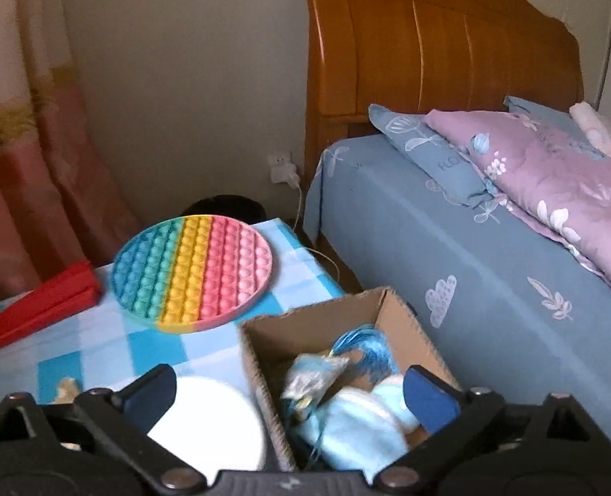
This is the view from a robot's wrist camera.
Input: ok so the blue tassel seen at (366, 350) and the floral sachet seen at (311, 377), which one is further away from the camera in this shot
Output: Probably the blue tassel.
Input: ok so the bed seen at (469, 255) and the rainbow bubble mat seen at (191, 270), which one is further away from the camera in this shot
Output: Probably the bed.
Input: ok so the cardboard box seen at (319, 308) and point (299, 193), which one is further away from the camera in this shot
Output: Probably point (299, 193).
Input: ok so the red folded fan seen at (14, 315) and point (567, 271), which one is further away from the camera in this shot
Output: Probably point (567, 271).
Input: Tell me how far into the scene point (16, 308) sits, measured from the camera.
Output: The depth is 32.6 centimeters.
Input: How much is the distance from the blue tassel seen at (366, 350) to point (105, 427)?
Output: 28.0 centimeters or so.
